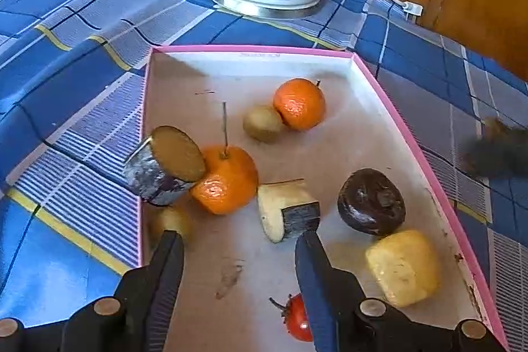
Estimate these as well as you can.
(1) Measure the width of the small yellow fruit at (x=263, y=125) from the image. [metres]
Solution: About 0.028 metres across.
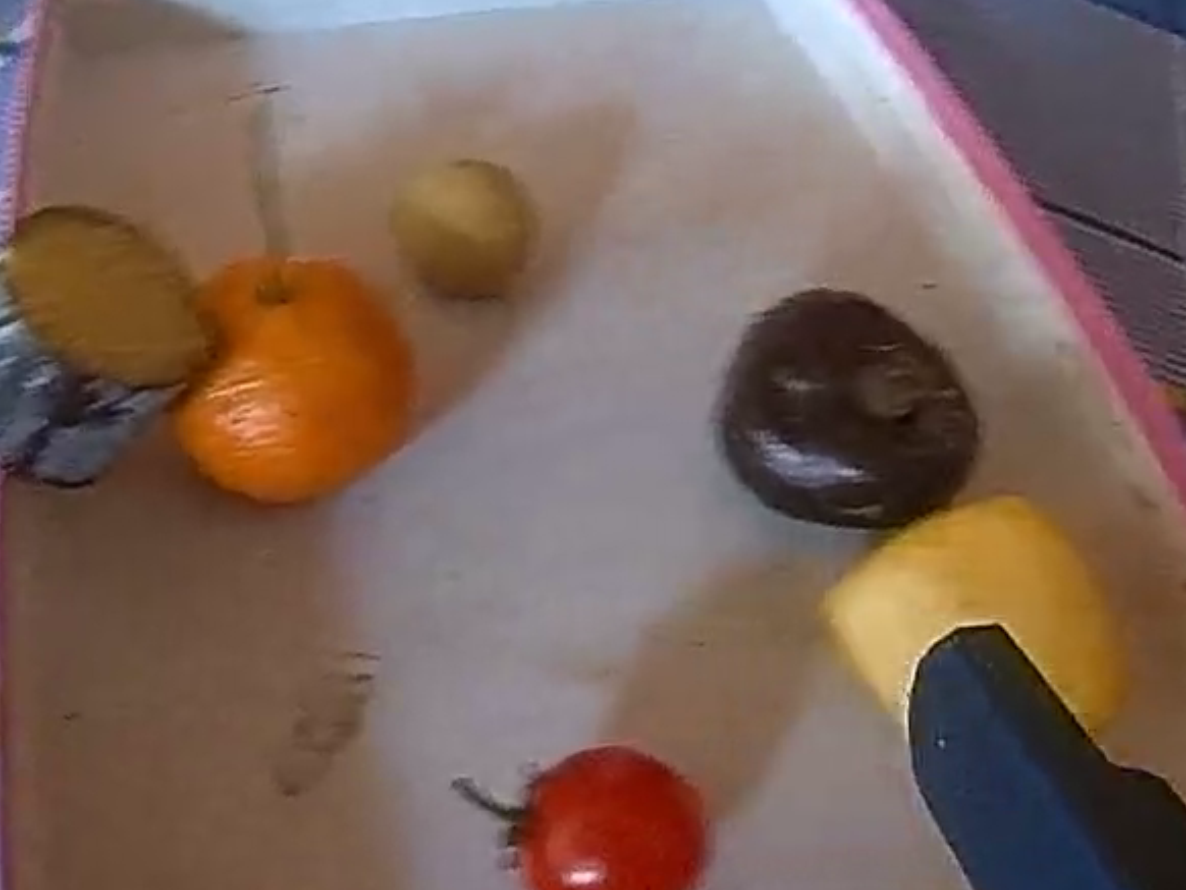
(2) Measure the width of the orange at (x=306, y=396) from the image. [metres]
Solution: About 0.032 metres across.
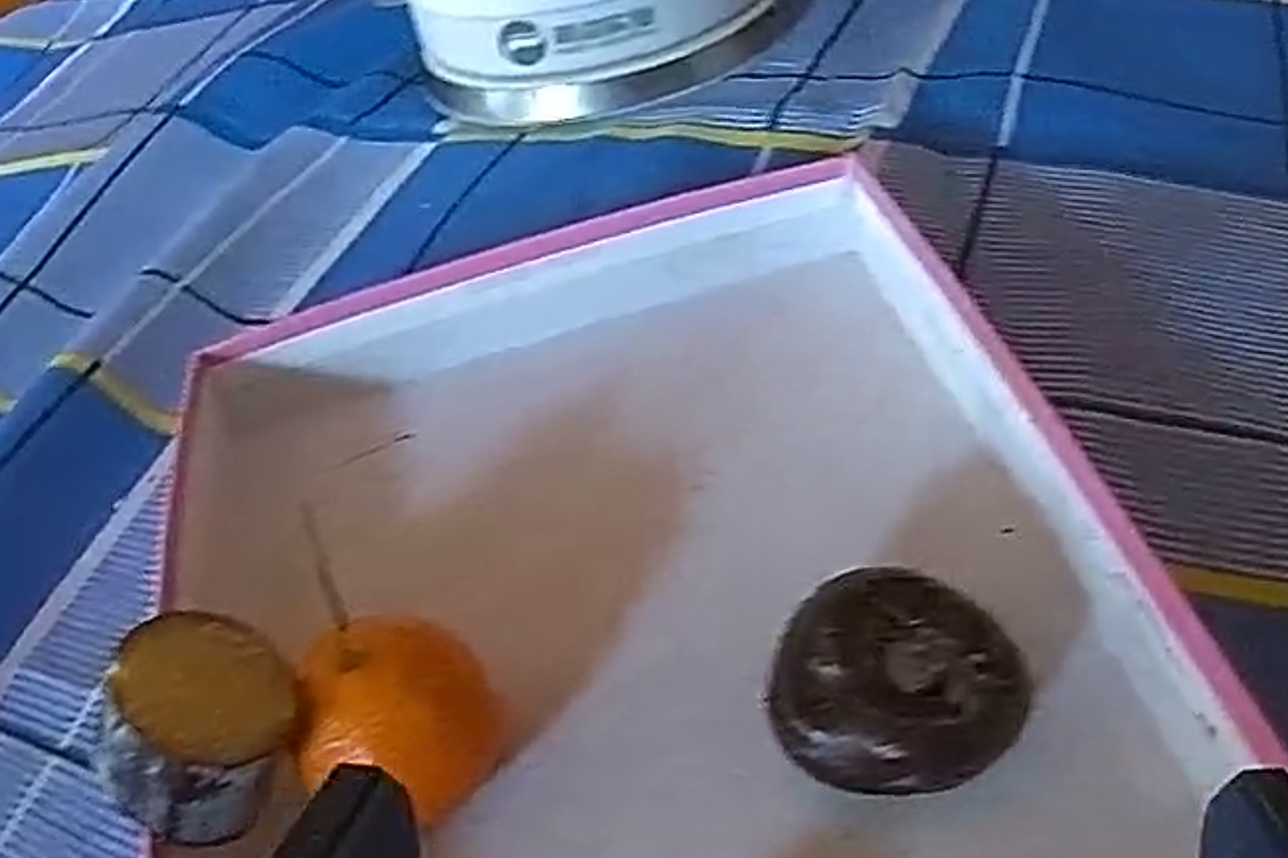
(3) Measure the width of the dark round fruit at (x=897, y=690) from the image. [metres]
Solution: About 0.046 metres across.
